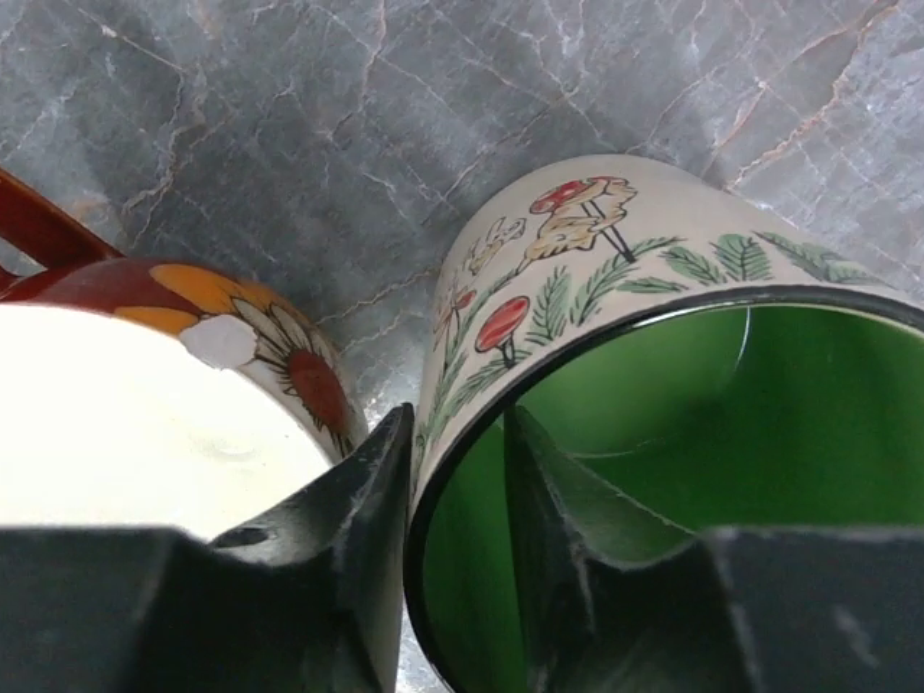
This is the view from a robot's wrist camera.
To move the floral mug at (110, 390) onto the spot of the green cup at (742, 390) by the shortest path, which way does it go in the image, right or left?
right

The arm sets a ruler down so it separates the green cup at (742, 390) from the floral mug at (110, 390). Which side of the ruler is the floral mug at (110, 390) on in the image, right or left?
left

